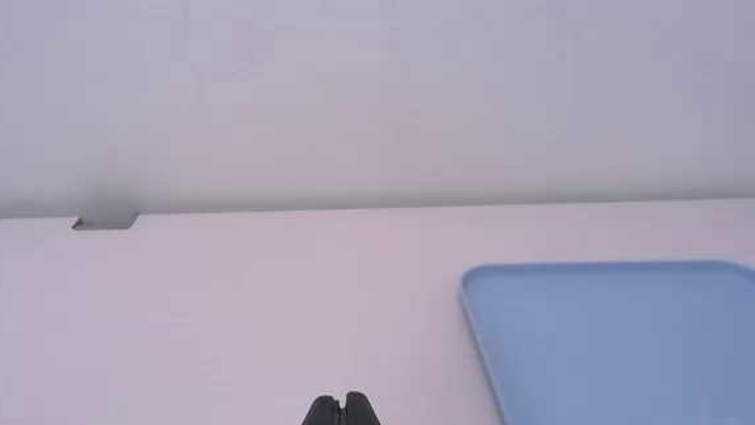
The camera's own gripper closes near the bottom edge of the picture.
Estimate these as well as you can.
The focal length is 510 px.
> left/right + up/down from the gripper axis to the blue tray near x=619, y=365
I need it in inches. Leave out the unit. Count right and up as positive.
7.7, -6.5
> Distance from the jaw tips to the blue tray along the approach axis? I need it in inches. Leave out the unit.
8.4
